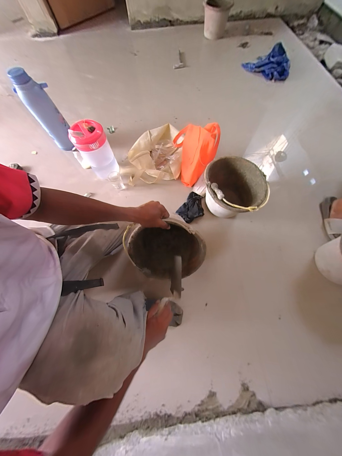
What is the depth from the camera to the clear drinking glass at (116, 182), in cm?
85.0
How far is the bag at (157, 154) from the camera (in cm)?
90.1
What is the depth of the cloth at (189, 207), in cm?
78.7
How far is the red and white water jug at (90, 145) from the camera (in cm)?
79.6
